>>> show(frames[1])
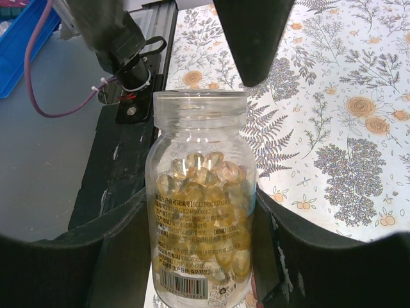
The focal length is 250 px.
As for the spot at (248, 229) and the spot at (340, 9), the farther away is the spot at (340, 9).
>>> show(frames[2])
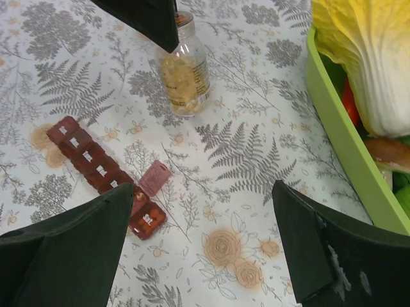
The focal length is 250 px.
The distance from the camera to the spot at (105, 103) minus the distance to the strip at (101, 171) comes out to 6.5cm.
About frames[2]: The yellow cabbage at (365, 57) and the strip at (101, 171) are 33.2cm apart.
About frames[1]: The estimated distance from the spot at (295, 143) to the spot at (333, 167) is 6.2cm.
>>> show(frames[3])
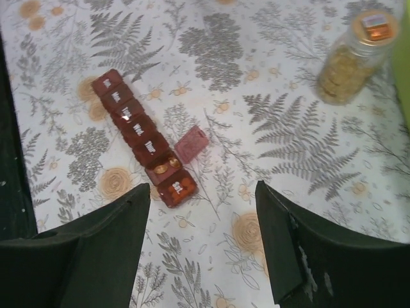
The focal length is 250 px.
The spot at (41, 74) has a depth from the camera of 37.3cm.
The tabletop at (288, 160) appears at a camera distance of 28.5cm.
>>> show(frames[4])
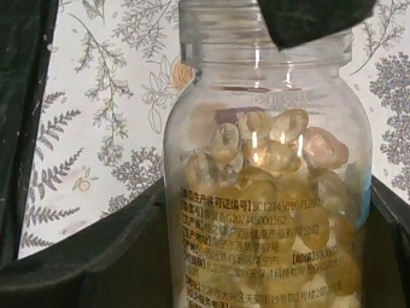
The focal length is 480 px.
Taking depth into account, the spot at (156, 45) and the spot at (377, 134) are 18.7cm apart.
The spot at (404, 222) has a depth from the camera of 9.6cm.
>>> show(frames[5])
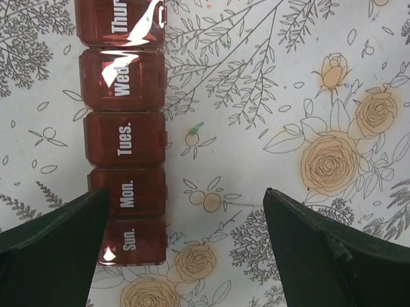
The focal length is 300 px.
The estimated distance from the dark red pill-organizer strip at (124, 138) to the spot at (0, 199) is 8.8cm.
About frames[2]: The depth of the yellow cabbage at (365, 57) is 27.5cm.
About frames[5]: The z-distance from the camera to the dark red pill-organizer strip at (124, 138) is 14.4cm.
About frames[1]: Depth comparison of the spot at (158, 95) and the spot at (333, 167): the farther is the spot at (333, 167).
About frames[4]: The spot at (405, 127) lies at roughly 35.0cm from the camera.
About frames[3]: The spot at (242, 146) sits 29.7cm from the camera.
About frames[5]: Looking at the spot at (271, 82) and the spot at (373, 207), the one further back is the spot at (373, 207).
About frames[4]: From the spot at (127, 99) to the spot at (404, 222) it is 29.5cm.
